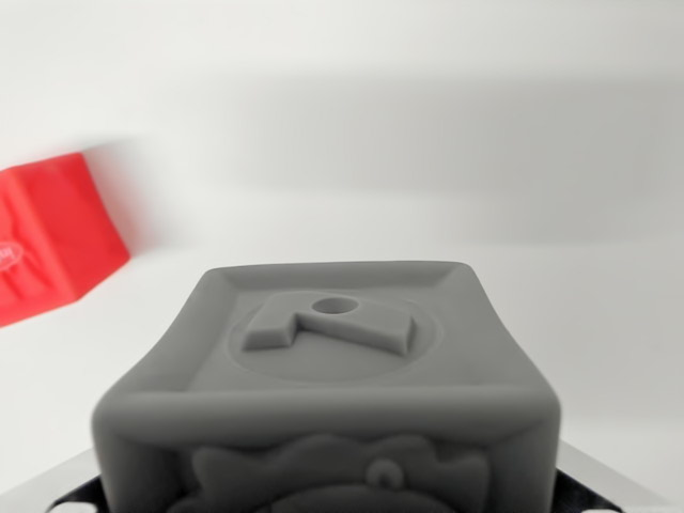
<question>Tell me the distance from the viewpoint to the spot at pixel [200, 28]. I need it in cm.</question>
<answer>Around 22.9 cm.</answer>
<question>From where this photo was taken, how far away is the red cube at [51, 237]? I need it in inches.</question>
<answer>Roughly 8.0 in.</answer>
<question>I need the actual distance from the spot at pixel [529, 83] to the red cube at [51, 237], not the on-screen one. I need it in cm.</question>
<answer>About 20.3 cm apart.</answer>
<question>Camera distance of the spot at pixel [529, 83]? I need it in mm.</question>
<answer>Roughly 235 mm.</answer>
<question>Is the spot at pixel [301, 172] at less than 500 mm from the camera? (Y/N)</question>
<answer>Y</answer>
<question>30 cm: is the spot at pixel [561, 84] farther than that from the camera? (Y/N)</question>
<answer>N</answer>
